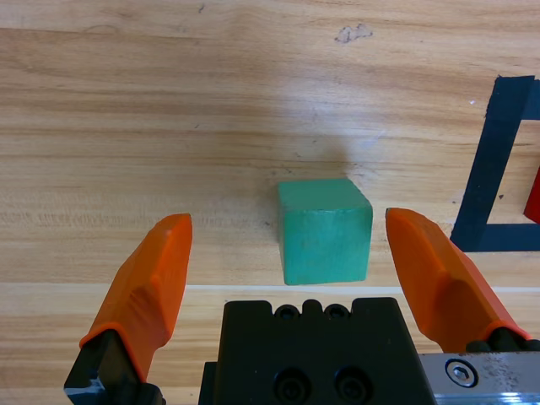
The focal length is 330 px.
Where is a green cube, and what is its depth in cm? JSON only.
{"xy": [325, 214], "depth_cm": 14.9}
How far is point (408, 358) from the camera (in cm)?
6.6
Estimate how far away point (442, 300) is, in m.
0.098
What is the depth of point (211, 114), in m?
0.168
